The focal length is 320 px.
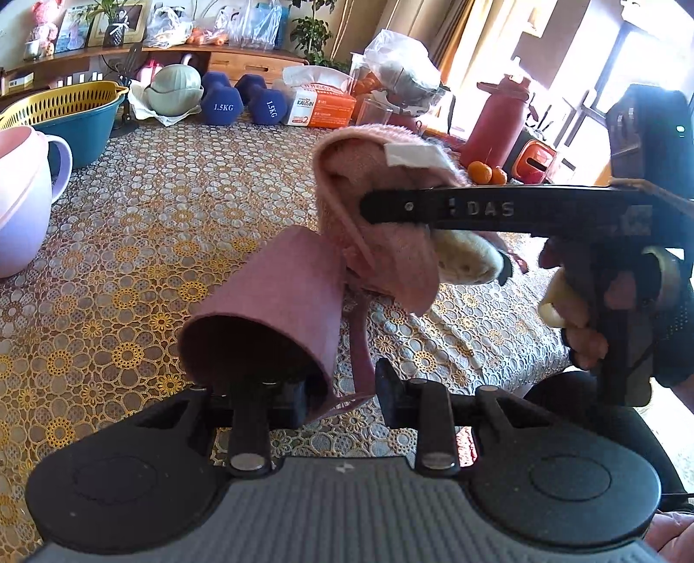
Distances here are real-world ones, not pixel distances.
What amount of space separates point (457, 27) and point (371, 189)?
1.761m

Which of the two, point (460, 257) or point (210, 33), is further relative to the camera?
point (210, 33)

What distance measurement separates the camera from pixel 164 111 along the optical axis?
38.4 centimetres

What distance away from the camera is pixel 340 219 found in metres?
0.199

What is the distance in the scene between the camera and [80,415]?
12.4 centimetres

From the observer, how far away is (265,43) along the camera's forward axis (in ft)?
4.381

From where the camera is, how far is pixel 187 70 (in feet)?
1.243

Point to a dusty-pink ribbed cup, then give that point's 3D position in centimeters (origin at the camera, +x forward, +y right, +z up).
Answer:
(278, 303), at (13.2, -2.7, -0.6)

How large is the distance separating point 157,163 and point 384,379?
34.7 centimetres

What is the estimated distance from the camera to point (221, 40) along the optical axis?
1219 millimetres

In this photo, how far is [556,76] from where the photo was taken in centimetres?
166.6

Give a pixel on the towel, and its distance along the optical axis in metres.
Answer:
[382, 243], 0.189 metres

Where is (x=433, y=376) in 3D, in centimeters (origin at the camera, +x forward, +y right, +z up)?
(22.6, 6.6, -6.4)

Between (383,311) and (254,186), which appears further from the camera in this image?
(254,186)

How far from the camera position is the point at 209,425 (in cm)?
8.4

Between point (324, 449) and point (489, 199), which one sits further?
point (324, 449)

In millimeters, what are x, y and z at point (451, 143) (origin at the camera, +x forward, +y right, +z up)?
(717, 269, 359)

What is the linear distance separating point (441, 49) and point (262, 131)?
58.73 inches

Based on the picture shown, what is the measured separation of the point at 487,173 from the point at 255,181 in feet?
1.585
